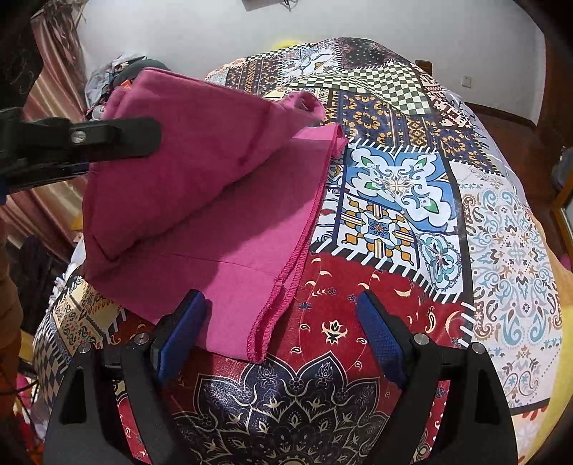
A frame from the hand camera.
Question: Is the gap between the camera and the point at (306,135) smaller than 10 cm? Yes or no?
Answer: No.

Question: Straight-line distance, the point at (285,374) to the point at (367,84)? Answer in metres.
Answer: approx 0.497 m

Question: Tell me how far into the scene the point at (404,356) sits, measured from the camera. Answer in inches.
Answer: Around 2.4 in.

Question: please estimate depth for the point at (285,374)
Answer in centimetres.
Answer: I'd say 8.7 cm.

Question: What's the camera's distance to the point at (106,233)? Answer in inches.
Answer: Maybe 3.7 in.

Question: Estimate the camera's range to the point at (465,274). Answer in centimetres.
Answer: It's about 14.0 cm away.

